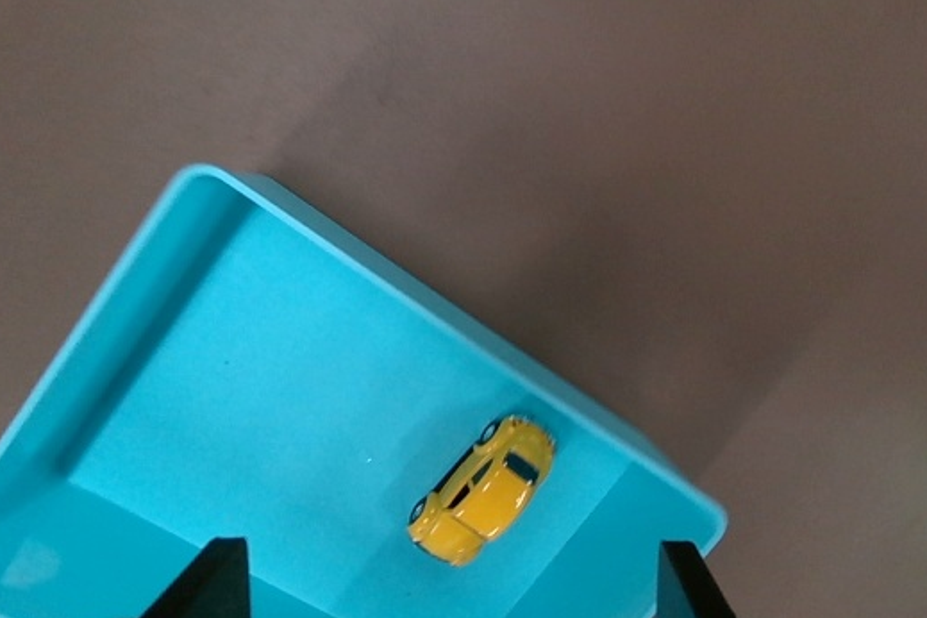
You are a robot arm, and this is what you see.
Query: Is the car's width under 0.07 m?
Result: Yep
Query: I want to know how far the bin is from the camera. Give it in m.
Result: 0.396
Query: Next: overall length of the car. Give it in m.
Result: 0.105
